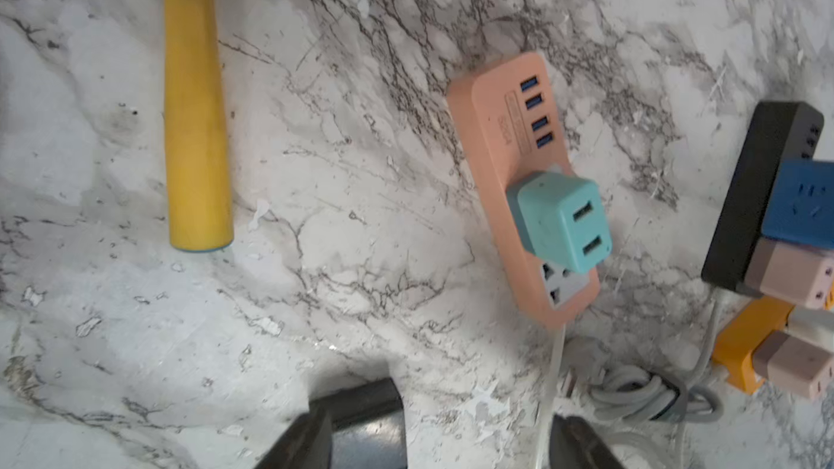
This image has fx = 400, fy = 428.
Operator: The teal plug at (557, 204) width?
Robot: The teal plug at (557, 204): about 4.6 centimeters.
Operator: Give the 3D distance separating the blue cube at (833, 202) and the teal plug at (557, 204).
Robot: Somewhere around 25.1 centimeters.
